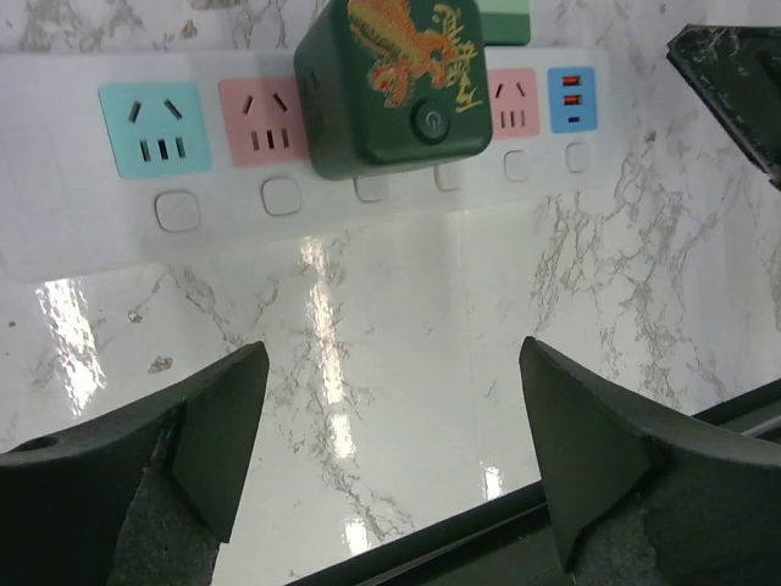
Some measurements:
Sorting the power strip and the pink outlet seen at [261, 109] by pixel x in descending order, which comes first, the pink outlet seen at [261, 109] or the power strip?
the pink outlet
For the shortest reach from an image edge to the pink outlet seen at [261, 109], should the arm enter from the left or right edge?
left
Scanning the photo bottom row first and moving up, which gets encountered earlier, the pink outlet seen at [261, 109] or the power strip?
the power strip
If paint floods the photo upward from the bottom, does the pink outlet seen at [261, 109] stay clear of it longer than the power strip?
yes
